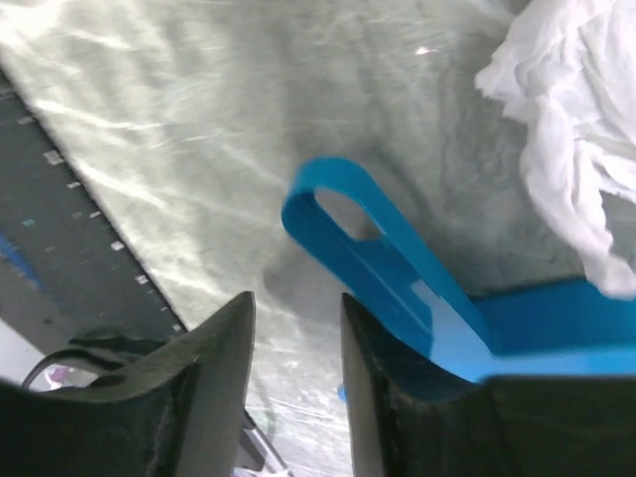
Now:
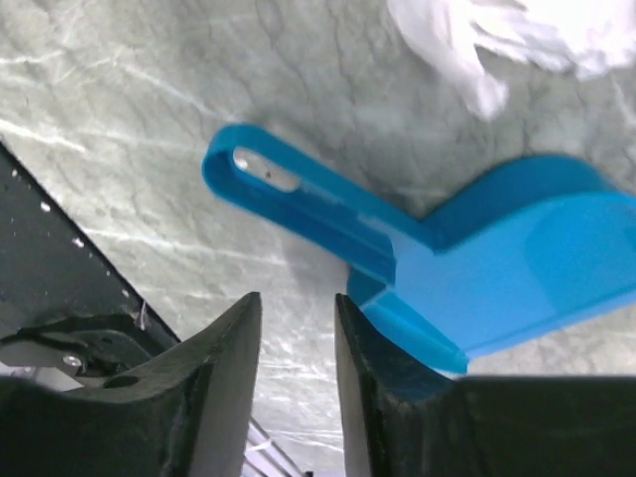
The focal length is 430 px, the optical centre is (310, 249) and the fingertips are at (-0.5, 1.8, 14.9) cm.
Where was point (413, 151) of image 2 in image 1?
[499, 262]
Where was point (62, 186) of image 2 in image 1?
[136, 232]
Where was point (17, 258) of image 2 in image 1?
[81, 282]
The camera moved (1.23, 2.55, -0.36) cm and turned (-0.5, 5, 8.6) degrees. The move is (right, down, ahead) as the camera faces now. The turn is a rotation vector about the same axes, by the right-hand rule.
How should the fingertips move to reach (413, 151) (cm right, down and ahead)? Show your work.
Match in image 1: (499, 262)
Lens distortion: small
Corrected for the turn = (499, 262) rotated by (0.5, -5, -8.6) degrees = (455, 233)
Parallax in y = 233 - 151 = 82 px
Pixels from centre = 233 - 249 = -16 px
Depth = (focal length * move down - pixels from centre * move ahead) / parallax = (430 * 2.55 - (-16) * (-0.36)) / 82 = (1096.5 - 5.76) / 82 = 1090.74 / 82 = 13.3 cm
Right of the camera = (x - centre x) * depth / focal length = (413 - 310) * 13.3 / 430 = 3.2 cm
Down from the camera = (y - centre y) * depth / focal length = (151 - 249) * 13.3 / 430 = -3.0 cm
From the fingertips = (right, down, depth) - fingertips = (3.2, -3.0, 13.3) - (-0.5, 1.8, 14.9) = (3.7, -4.8, -1.6) cm
Would closing now pinch that exact spot? no
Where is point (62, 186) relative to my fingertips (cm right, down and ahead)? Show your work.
Match in image 1: (136, 232)
Lens distortion: small
Corrected for the turn = (136, 232) rotated by (0.5, -5, -8.6) degrees = (90, 258)
Parallax in y = 258 - 186 = 72 px
Pixels from centre = 258 - 249 = 9 px
Depth = (focal length * move down - pixels from centre * move ahead) / parallax = (430 * 2.55 - 9 * (-0.36)) / 72 = (1096.5 - (-3.24)) / 72 = 1099.74 / 72 = 15.3 cm
Right of the camera = (x - centre x) * depth / focal length = (62 - 310) * 15.3 / 430 = -8.8 cm
Down from the camera = (y - centre y) * depth / focal length = (186 - 249) * 15.3 / 430 = -2.2 cm
From the fingertips = (right, down, depth) - fingertips = (-8.8, -2.2, 15.3) - (-0.5, 1.8, 14.9) = (-8.3, -4.0, 0.4) cm
Would closing now pinch that exact spot? no
